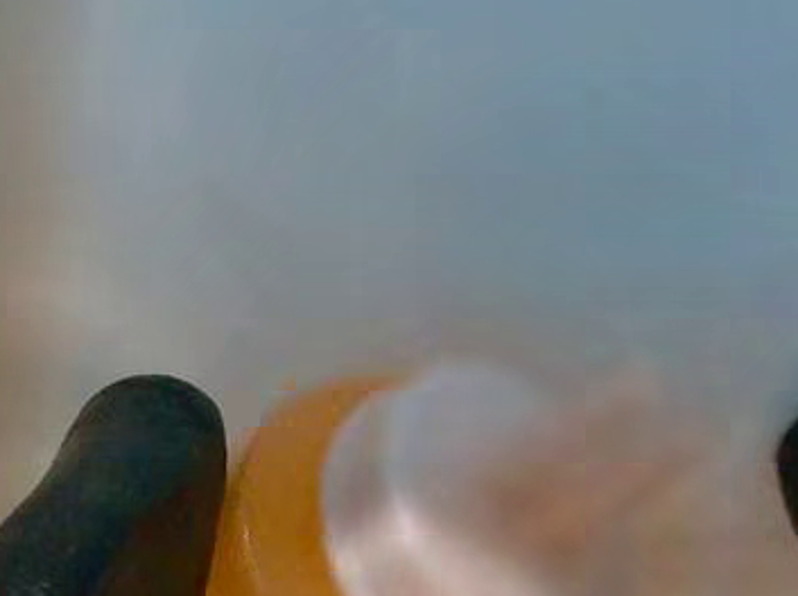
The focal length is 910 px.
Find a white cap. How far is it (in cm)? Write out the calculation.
Position in the image: (482, 594)
Endpoints: (324, 504), (626, 563)
Size in pixels = sqrt((626 - 324)**2 + (563 - 504)**2) = 308 px
Physical size ~ 3.3 cm
Distance from the camera = focal length * physical size / size in pixels = 910 * 3.3 / 308 = 9.8 cm
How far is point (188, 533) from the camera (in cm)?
8.2
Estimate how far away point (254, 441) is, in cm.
10.1
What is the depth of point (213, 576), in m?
0.097
